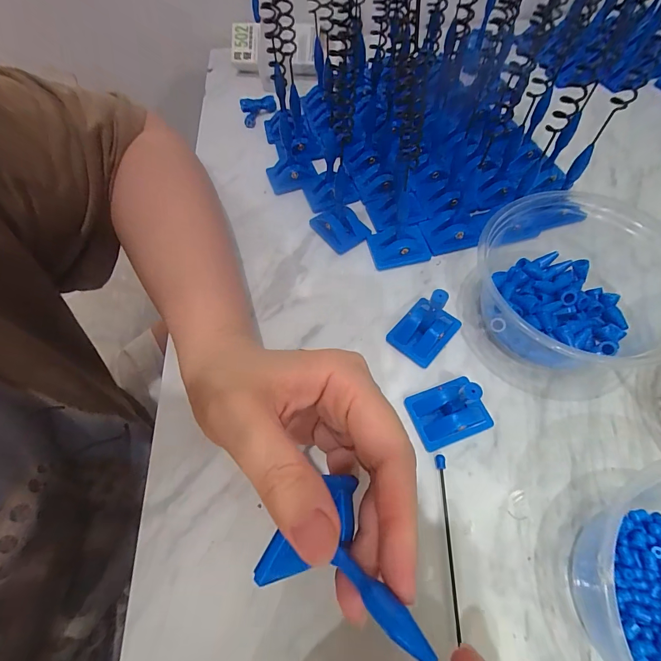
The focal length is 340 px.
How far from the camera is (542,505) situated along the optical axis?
0.625ft

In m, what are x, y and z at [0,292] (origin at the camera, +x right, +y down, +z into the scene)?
(-0.212, -0.025, 0.222)

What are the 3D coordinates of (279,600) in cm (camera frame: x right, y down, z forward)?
(-2.6, 13.8, 17.6)

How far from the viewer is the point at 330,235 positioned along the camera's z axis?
28.6 cm

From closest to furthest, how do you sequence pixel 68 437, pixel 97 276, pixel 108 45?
pixel 68 437
pixel 97 276
pixel 108 45

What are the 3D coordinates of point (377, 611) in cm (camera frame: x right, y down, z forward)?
(1.5, 9.3, 11.4)

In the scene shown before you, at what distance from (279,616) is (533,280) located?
24.8cm

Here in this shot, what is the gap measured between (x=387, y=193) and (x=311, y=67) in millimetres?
222

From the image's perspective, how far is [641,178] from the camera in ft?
0.972

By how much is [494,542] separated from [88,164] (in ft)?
1.125

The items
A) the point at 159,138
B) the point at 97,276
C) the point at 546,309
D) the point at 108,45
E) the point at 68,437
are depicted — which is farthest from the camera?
the point at 108,45

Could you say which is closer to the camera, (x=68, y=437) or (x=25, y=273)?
(x=25, y=273)

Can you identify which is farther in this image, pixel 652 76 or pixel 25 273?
pixel 652 76

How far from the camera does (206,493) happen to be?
0.200 m

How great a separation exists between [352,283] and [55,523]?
274 mm

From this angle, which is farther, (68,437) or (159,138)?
(68,437)

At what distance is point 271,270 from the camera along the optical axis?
277 millimetres

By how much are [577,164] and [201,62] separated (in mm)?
535

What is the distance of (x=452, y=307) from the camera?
0.250 metres

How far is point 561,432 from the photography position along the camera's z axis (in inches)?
8.18

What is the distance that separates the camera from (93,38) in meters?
0.529

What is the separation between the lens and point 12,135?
0.200m
